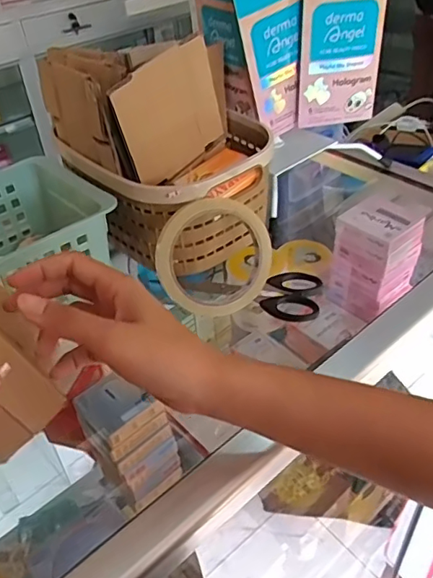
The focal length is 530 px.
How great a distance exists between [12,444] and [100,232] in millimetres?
194

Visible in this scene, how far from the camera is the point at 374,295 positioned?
0.649 metres

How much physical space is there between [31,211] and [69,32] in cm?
145.8

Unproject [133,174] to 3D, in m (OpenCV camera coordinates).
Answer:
(-0.069, -0.096, 0.447)

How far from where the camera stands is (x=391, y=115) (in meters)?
1.272

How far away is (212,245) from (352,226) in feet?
0.738

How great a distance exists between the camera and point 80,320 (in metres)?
0.290

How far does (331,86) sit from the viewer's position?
0.504 meters

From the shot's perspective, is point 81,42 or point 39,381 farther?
point 81,42

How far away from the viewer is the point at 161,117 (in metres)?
0.436

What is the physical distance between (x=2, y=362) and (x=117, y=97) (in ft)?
0.702

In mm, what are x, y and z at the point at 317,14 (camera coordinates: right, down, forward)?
(88, -240, 462)

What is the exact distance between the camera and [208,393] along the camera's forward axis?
29.8 cm

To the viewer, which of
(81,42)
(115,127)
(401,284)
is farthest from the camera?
(81,42)

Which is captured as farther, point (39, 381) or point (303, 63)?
point (303, 63)

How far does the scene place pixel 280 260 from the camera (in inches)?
30.17

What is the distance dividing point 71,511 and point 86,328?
57.7 centimetres

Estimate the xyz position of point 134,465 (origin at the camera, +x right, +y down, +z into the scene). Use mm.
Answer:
(-80, 172, 521)

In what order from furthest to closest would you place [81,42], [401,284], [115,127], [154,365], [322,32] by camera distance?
[81,42] > [401,284] > [322,32] > [115,127] > [154,365]

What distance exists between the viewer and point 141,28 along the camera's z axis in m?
1.887

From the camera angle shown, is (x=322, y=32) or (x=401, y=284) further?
(x=401, y=284)

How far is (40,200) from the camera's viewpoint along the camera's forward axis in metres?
0.529

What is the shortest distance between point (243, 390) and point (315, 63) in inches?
13.13
